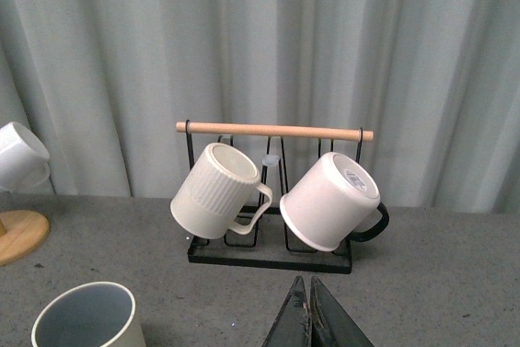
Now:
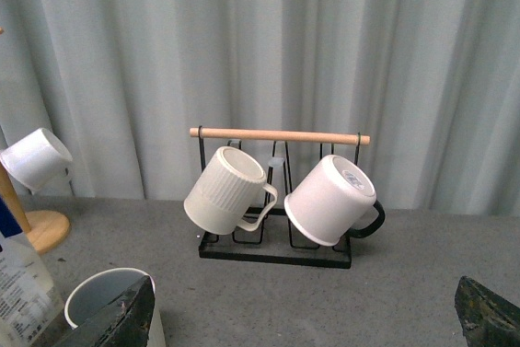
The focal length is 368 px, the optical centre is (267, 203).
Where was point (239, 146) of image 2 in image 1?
[231, 142]
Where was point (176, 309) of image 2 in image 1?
[162, 322]
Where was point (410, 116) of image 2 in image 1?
[414, 108]
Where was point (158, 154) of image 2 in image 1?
[144, 149]
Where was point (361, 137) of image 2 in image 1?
[363, 133]
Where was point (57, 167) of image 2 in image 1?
[31, 165]
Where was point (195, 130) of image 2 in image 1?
[182, 124]
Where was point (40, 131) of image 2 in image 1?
[11, 125]
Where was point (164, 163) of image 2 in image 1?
[151, 159]
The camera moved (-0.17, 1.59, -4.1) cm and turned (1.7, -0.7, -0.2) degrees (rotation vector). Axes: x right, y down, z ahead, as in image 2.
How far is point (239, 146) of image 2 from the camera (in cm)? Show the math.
In image 1: (231, 142)
Lens distortion: small
Without the rotation = (231, 142) rotated by (-1.7, 0.7, 0.2) degrees = (236, 153)
Shift in y = 153 - 146 = 7 px, too small to triangulate
Depth ≈ 54.0 cm
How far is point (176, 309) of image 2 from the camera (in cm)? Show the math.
In image 1: (162, 322)
Lens distortion: small
Without the rotation = (162, 322) rotated by (-1.7, 0.7, 0.2) degrees = (165, 333)
Shift in y = 333 - 309 = 24 px
Pixels from centre = 333 - 203 = 130 px
Depth = (focal length * move down - pixels from centre * move ahead) / shift = (368 * 1.59 - 130 * (-4.1)) / 24 = (585.12 - (-533)) / 24 = 1118.12 / 24 = 46.6 cm
